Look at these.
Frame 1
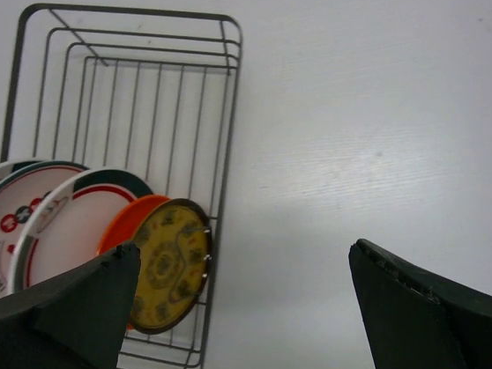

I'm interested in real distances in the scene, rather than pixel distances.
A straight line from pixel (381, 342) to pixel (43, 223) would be 0.29 metres long.
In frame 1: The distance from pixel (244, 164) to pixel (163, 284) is 0.18 metres.
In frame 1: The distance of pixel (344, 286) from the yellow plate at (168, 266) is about 0.22 metres.
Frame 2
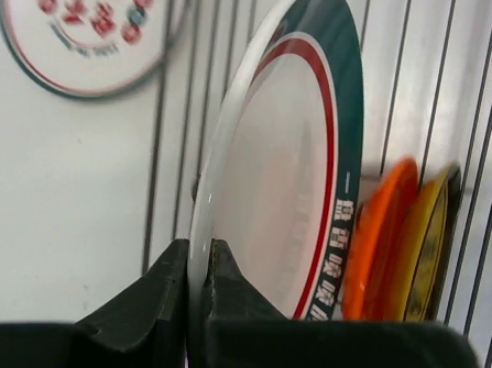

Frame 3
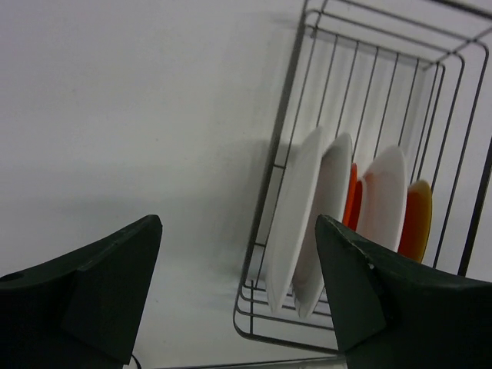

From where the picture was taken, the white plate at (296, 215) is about 0.23 metres away.
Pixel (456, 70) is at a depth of 0.43 metres.
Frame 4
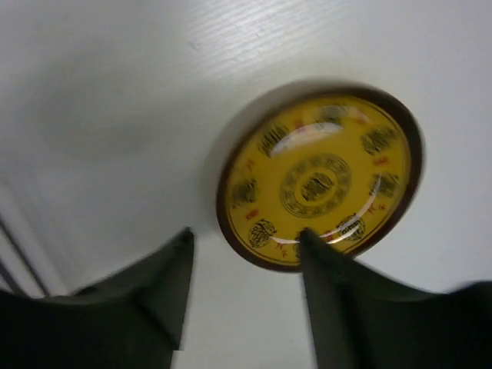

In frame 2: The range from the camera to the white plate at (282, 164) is 0.20 metres.
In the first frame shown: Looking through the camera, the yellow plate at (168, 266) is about 0.40 metres away.
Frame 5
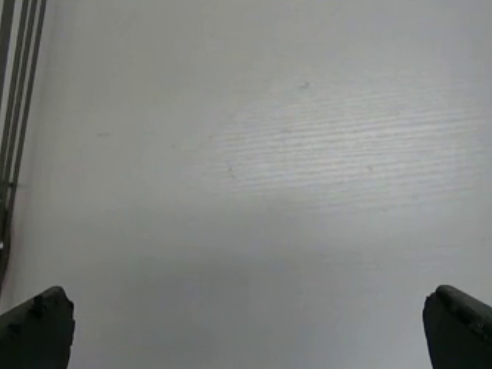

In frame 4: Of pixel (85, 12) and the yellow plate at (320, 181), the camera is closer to pixel (85, 12).
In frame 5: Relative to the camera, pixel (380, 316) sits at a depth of 0.42 metres.
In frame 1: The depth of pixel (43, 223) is 0.30 metres.
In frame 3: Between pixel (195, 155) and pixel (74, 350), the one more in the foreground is pixel (74, 350).
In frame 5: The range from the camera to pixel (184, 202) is 0.42 metres.
